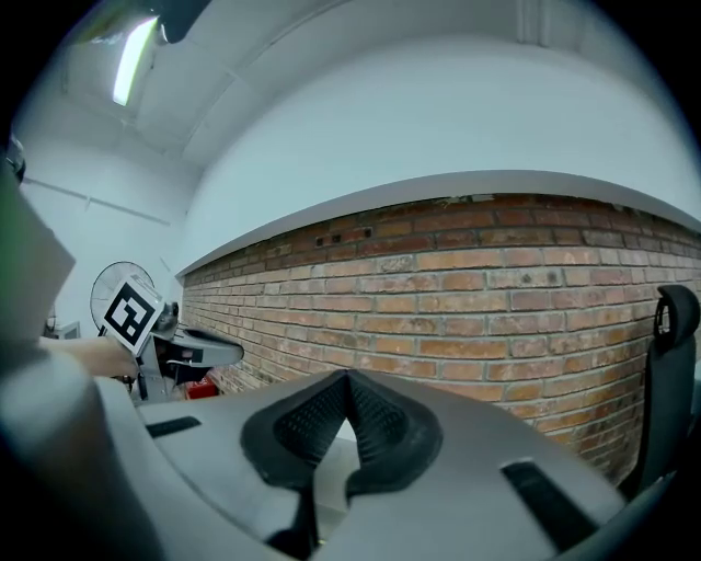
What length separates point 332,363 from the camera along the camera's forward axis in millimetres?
507

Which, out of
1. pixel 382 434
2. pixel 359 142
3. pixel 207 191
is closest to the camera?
pixel 382 434

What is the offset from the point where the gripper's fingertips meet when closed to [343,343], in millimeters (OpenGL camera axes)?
(-16, -131, -393)

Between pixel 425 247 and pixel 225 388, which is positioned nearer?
pixel 425 247

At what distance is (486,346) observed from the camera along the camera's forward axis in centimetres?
32.5

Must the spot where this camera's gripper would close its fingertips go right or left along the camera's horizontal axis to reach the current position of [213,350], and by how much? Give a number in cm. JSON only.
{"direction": "left", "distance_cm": 16.9}

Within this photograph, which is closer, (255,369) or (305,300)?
(305,300)

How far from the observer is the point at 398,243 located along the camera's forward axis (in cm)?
46.7

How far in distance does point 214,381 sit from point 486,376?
1.559 metres

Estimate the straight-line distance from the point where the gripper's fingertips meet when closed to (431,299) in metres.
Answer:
0.370

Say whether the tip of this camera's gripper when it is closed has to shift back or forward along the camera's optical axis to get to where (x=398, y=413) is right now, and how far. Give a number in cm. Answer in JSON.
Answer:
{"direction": "back", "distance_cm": 4.6}

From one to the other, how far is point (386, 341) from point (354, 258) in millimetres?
271

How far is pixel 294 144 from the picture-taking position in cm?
55.5

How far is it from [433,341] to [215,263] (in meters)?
1.469

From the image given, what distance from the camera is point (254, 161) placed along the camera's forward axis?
69.5cm

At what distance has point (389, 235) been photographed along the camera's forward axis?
1.583 ft

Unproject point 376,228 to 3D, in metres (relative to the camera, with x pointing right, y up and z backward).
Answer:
(0.080, 0.177, -0.504)

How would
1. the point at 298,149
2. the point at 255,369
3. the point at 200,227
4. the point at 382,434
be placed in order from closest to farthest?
the point at 382,434 < the point at 298,149 < the point at 255,369 < the point at 200,227

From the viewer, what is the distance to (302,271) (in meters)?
0.618

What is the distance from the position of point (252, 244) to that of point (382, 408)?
0.983m

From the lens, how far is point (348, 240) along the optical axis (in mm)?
543

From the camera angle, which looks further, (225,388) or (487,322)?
(225,388)

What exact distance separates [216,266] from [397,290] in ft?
4.271

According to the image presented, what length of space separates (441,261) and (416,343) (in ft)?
0.746

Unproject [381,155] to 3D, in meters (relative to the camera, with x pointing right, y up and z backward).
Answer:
(0.082, 0.343, -0.370)

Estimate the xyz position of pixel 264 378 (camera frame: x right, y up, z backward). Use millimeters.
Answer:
(-392, -428, -646)

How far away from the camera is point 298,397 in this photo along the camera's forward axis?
2.80 inches
